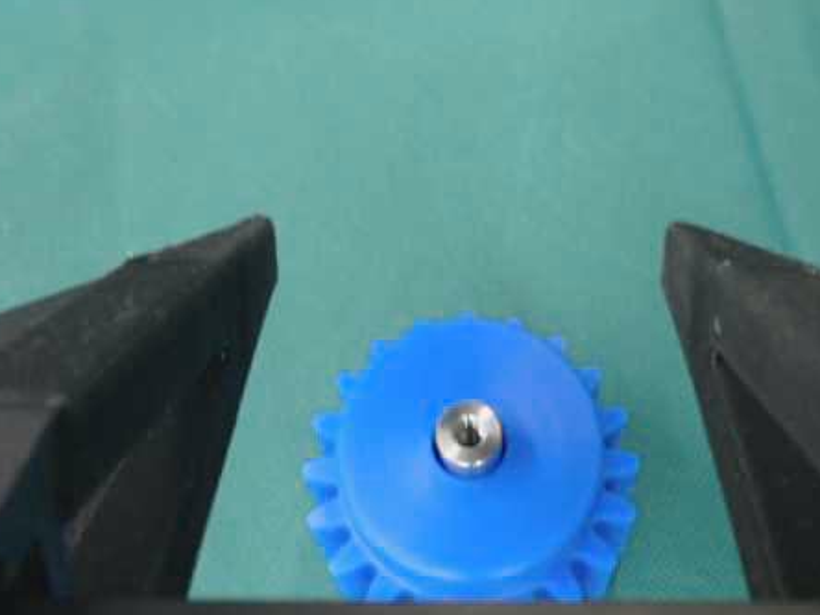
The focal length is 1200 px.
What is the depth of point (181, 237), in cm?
29.1
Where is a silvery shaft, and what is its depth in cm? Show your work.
Pixel: (471, 440)
Edges: (468, 401), (468, 475)
Apparent size = 475 - 401 = 74 px
Real size: about 1.3 cm
Depth = focal length * real size / apparent size = 1200 * 1.3 / 74 = 21.1 cm
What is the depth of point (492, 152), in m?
0.301
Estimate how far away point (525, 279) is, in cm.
28.4
